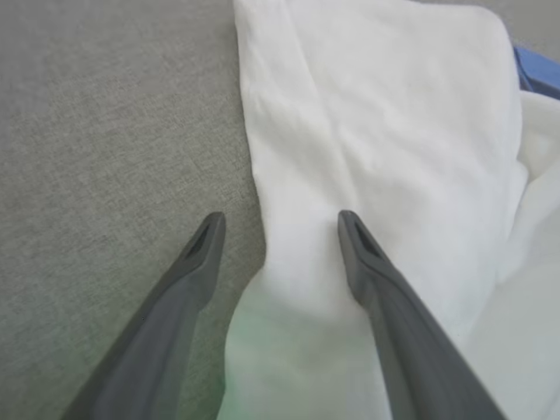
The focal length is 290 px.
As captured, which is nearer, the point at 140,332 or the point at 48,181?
the point at 140,332

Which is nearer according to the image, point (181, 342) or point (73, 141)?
point (181, 342)

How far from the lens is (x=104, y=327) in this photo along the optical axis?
95 mm

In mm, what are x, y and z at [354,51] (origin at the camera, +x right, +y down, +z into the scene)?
(36, -77, 136)

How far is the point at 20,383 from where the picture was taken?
85mm

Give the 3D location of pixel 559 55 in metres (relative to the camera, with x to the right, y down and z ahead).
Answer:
(0.234, -0.128, 0.229)

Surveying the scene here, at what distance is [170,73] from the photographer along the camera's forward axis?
0.129m

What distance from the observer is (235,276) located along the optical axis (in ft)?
0.360

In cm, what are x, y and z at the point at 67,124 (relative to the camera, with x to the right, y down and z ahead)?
(-8.6, -3.5, 11.0)

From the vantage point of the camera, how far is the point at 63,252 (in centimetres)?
9.8

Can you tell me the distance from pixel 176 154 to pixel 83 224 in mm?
44

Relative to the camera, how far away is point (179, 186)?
11.4cm

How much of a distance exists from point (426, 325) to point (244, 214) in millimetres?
75

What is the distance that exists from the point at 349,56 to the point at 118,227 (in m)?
0.127

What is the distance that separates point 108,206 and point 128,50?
0.252ft

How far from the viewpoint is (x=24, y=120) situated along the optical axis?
106 mm

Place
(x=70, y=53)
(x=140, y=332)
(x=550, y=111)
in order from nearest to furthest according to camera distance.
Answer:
(x=140, y=332) < (x=70, y=53) < (x=550, y=111)

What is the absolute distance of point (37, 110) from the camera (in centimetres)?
10.9

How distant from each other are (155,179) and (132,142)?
19 mm

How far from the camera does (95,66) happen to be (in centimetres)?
12.1

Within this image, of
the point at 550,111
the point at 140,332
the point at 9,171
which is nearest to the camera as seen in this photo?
the point at 140,332

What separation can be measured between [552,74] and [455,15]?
0.142 m

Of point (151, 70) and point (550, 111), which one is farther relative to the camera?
point (550, 111)
